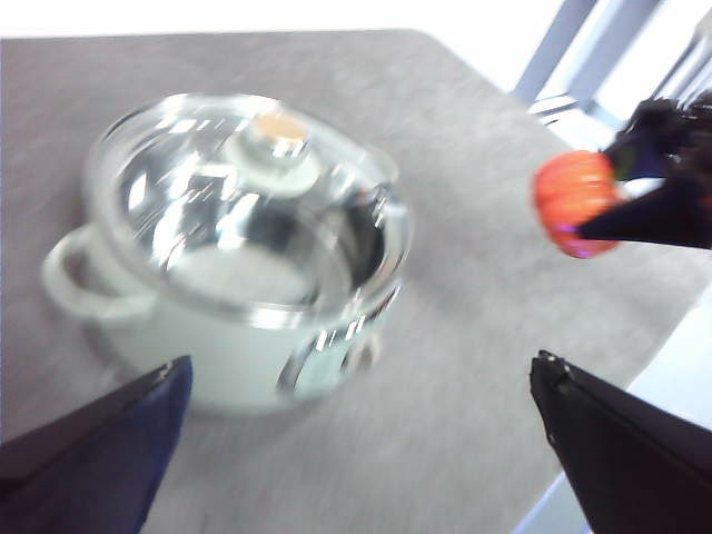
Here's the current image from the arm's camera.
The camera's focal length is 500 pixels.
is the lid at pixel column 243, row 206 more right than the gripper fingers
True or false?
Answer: false
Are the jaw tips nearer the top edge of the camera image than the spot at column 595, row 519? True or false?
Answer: true
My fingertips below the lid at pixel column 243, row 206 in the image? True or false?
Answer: true
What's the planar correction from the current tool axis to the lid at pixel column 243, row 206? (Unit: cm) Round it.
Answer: left 11 cm, down 4 cm
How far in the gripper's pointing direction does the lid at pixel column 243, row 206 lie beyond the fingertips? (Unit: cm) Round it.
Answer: 35 cm
